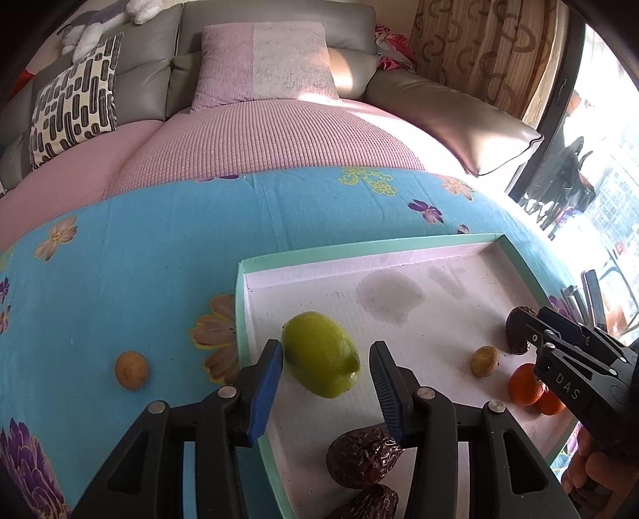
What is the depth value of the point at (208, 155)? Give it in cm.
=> The camera is 30.4 centimeters from the point at (208, 155).
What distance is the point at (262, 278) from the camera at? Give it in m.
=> It's roughly 0.170 meters from the lens.
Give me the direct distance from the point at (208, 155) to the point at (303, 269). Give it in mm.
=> Roughly 271 millimeters.
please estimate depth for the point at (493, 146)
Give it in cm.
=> Somewhere near 41.2 centimeters.
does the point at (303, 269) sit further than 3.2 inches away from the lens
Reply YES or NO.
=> YES
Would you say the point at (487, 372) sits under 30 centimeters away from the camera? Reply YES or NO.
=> YES
